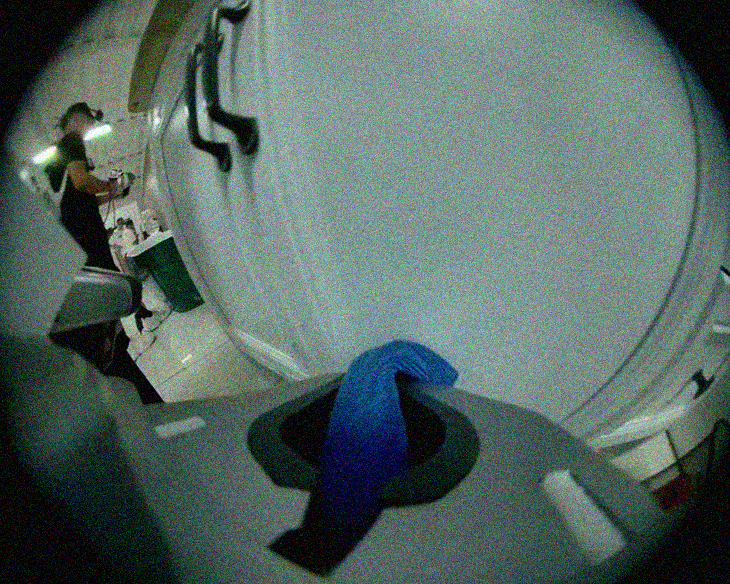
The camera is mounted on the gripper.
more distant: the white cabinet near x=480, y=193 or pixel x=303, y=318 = pixel x=303, y=318
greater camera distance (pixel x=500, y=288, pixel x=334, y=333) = pixel x=334, y=333
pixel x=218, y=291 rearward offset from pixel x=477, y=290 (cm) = 15.3
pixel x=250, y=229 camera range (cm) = 10.6
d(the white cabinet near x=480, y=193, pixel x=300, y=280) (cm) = 10.6
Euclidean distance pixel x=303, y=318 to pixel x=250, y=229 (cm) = 7.9
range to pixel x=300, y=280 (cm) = 10.9
